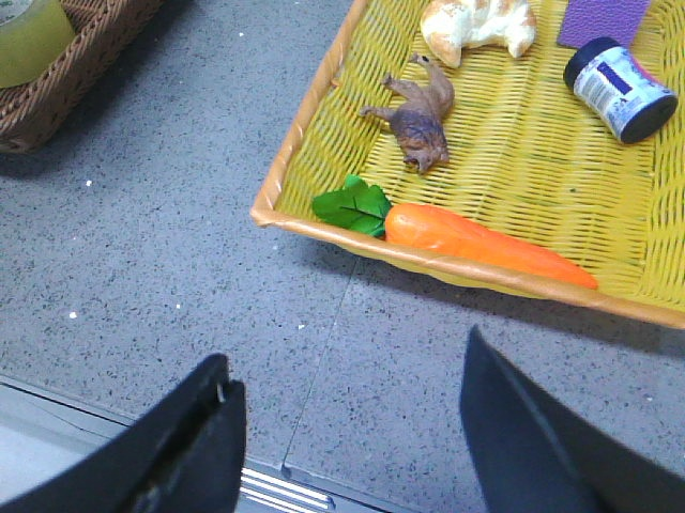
1. Trading the positions of the croissant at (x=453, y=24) and the purple block at (x=591, y=18), which of them, the purple block at (x=591, y=18) or the croissant, moves to the left?
The purple block
2. To move the view from the purple block at (x=591, y=18) over to the croissant, should the camera pan right or left?
Left
3. Tapping the brown basket at (x=34, y=107) on its right edge sends it which way, away from the centre or toward the centre of the image?
Away from the centre
4. Reading the photo right to left like a line of Arabic text, do you come to the brown basket at (x=34, y=107) before or after the photo's centre?
After
